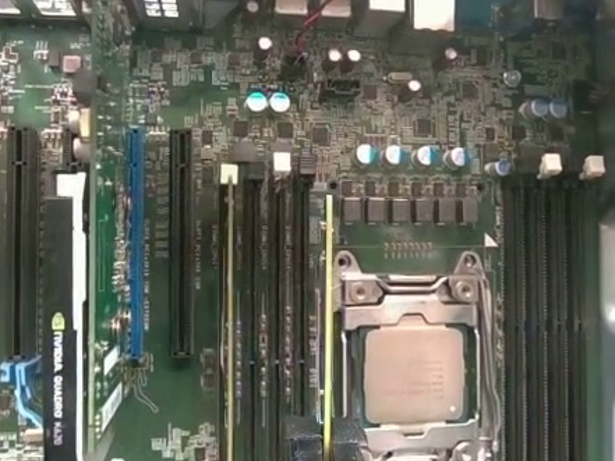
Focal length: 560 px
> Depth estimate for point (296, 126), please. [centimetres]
23.3
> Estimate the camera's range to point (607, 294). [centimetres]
25.3
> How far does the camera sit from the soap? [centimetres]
Soap not found.
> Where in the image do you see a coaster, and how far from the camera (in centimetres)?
No coaster in this image.
